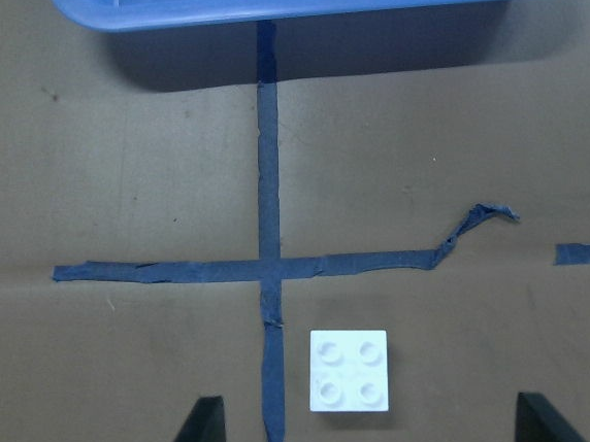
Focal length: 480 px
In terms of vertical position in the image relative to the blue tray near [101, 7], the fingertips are further down.
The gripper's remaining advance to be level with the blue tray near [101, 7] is 77 mm.
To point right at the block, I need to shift 6 mm left and 2 mm up.
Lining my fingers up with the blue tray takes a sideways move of 118 mm left.
